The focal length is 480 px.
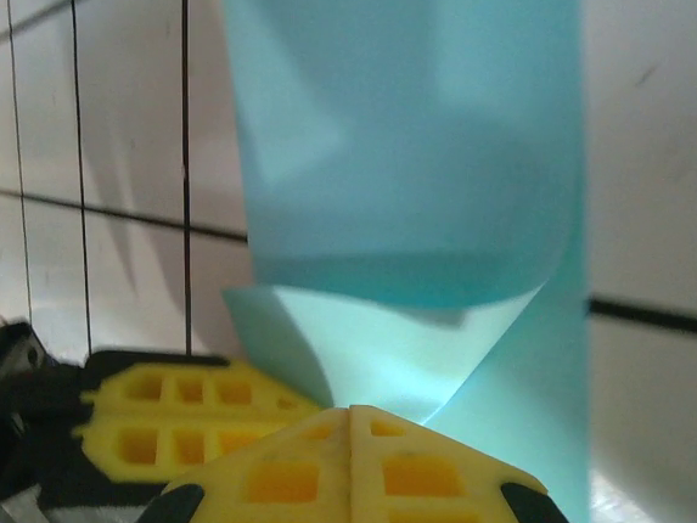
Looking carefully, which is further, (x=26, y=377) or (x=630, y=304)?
(x=26, y=377)

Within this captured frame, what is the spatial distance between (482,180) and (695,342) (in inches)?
1.87

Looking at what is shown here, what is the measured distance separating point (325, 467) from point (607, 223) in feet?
0.213

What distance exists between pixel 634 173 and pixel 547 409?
49mm

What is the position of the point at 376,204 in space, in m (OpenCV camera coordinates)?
(0.007, -0.014, 0.121)

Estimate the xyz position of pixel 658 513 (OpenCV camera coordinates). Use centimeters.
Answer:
(5.6, 4.6, 8.8)

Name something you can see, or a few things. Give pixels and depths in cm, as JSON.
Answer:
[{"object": "paper", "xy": [400, 142], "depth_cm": 11.4}]

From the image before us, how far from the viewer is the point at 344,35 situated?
0.121 m

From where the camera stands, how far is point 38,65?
263 millimetres

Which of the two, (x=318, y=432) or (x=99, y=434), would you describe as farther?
(x=99, y=434)

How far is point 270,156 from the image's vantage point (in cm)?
14.5

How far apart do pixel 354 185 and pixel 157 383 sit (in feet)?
0.253

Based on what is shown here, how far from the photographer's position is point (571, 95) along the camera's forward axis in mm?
89

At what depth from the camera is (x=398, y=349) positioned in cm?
11.9

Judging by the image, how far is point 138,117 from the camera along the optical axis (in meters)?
0.195

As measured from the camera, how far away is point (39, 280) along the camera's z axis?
11.83 inches

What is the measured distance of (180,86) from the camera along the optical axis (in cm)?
17.2
